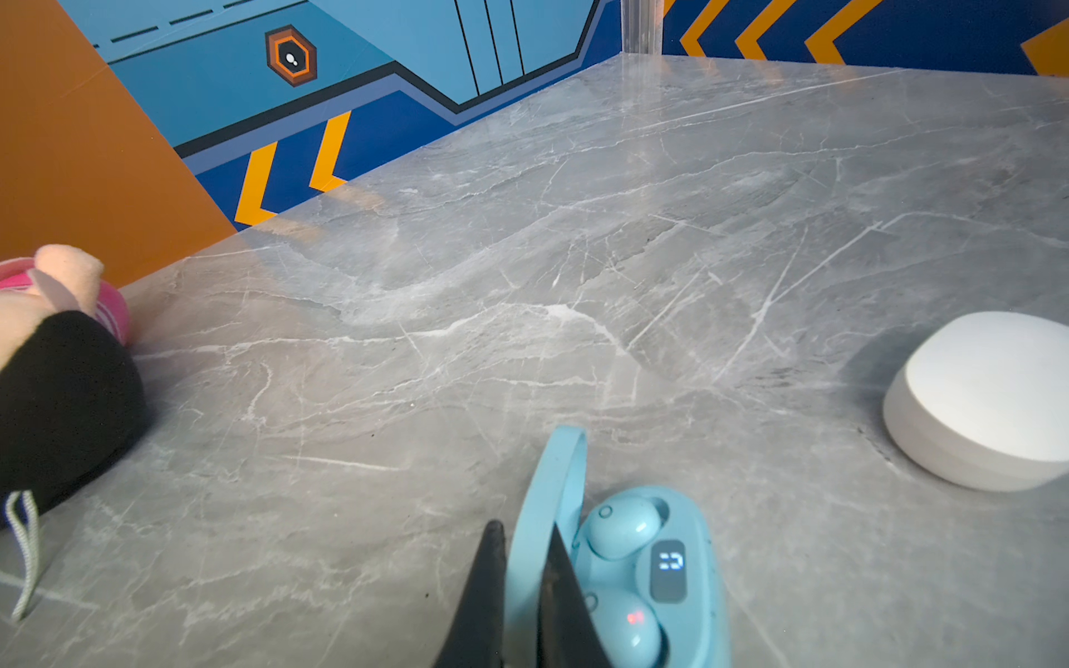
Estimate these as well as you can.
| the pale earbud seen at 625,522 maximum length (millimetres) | 20 |
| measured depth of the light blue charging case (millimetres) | 91 |
